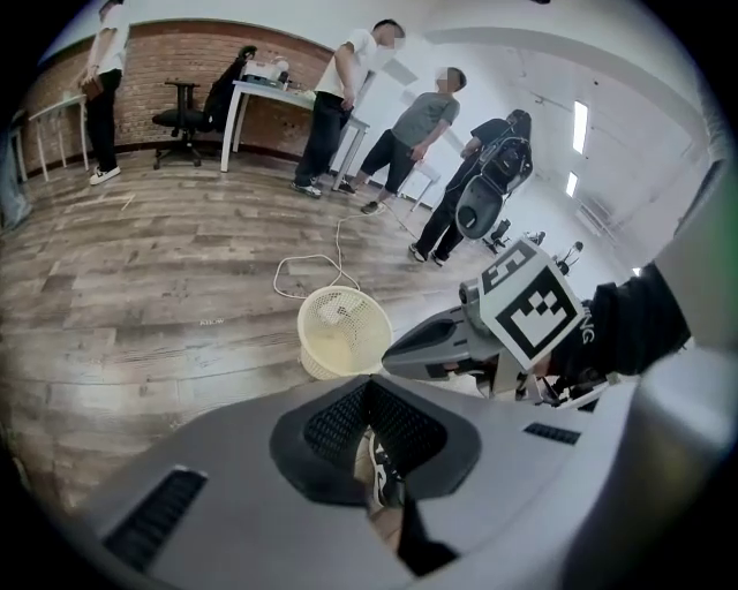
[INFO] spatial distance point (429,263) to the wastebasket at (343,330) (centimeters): 123
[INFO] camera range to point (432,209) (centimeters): 359
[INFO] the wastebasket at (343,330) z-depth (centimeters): 68
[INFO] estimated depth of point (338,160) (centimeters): 191
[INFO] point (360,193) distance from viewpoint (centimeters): 204
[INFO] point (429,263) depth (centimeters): 161
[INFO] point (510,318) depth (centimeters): 9
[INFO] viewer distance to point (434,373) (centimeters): 15
